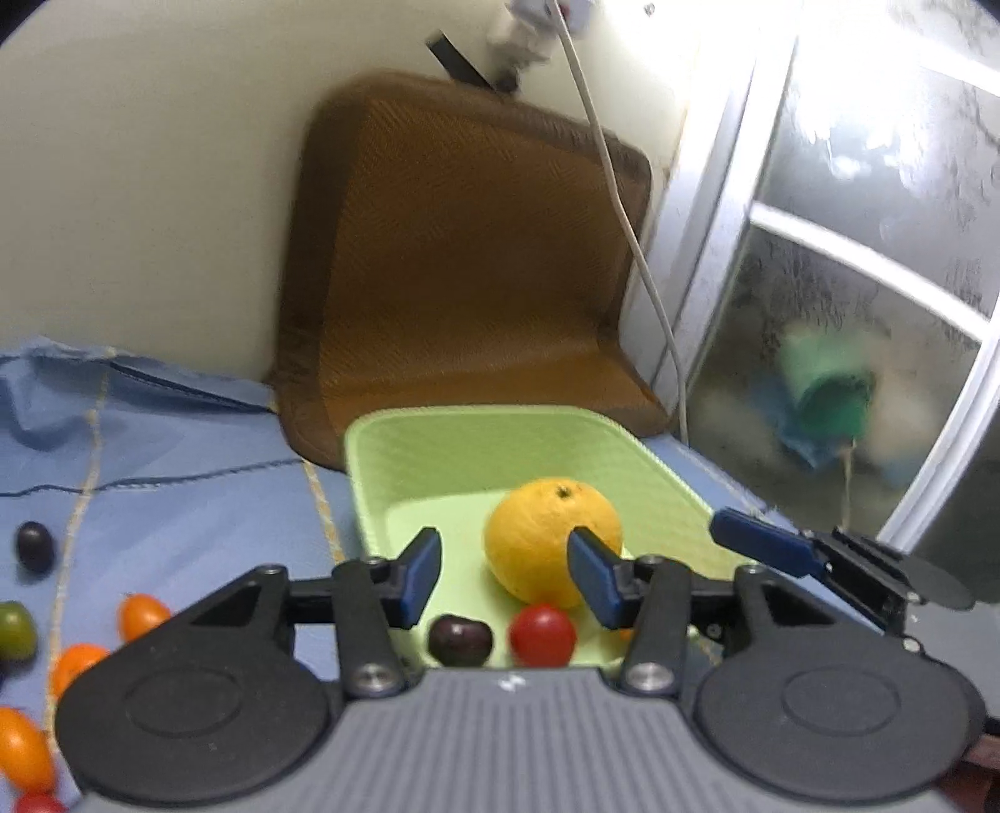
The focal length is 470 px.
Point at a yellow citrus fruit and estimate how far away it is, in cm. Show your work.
Pixel: (529, 526)
Endpoints: (508, 591), (593, 487)
Size in pixels = √((593 − 508)² + (591 − 487)²) = 134 px
Real size ≈ 6.2 cm
Distance = focal length × real size ÷ size in pixels = 470 × 6.2 ÷ 134 = 21.7 cm
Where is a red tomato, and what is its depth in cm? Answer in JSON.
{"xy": [543, 633], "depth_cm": 16.8}
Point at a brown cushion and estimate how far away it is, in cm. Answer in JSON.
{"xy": [456, 264], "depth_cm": 38.6}
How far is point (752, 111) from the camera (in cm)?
40.9
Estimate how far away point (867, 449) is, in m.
0.40
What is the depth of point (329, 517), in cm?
24.8
